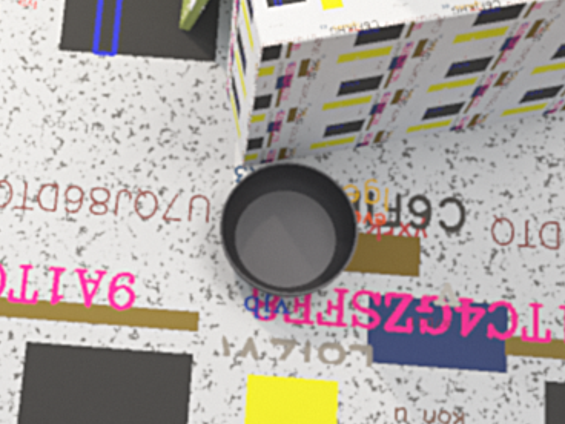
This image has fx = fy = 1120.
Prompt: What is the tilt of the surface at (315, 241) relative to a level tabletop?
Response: 0 degrees.

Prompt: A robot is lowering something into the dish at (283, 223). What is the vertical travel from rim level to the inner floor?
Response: 22 mm.

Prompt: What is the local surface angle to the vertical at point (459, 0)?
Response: 90 degrees.

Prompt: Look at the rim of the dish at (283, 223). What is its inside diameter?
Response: 76 mm.

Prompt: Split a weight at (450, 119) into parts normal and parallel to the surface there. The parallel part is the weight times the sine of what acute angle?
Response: 90 degrees.

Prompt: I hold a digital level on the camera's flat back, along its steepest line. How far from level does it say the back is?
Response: 19 degrees.

